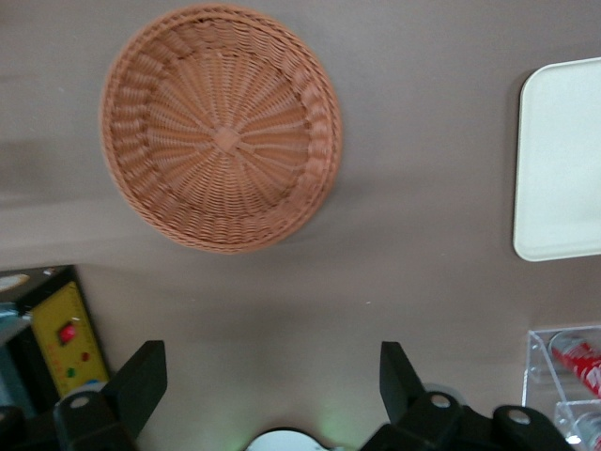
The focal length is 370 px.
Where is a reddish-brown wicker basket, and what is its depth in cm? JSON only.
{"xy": [220, 113], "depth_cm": 47.3}
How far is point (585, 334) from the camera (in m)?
0.573
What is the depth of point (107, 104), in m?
0.427
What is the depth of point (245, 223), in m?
0.508
